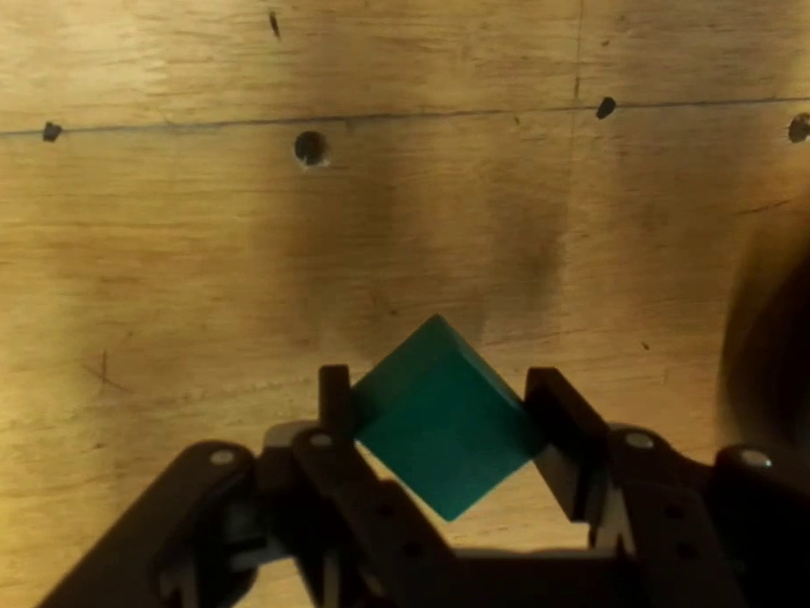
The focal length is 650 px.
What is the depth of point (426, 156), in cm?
18.6
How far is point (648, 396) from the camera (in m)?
0.224
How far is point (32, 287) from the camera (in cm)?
17.6
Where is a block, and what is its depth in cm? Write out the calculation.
Pixel: (449, 434)
Opposite edges: (382, 360), (499, 483)
Apparent size = √((499 - 382)² + (483 - 360)²) = 170 px
True size ≈ 3.9 cm
Depth = focal length · true size / apparent size = 650 · 3.9 / 170 = 14.9 cm
